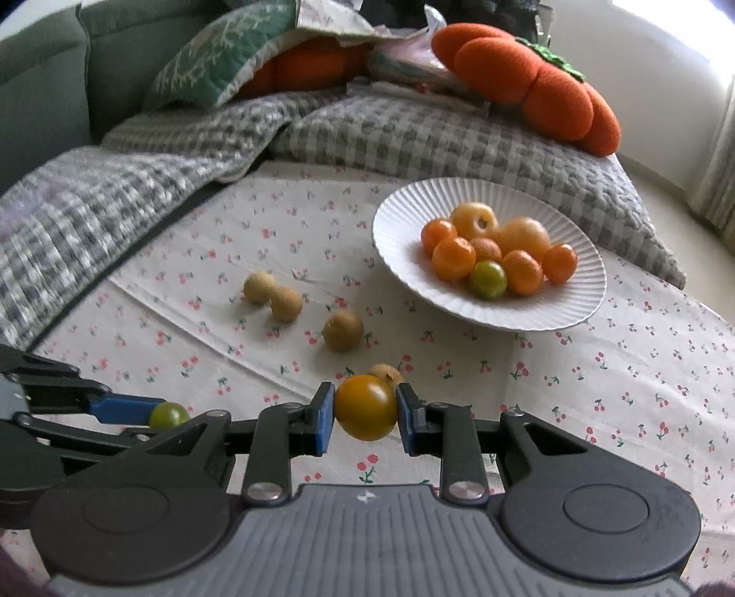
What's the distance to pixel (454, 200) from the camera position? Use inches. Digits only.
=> 13
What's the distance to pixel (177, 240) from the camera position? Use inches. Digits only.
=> 13
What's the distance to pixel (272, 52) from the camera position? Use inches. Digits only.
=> 18
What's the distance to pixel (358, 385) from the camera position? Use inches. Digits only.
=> 5
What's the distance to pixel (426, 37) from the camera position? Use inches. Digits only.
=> 21
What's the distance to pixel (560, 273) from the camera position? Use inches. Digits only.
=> 10
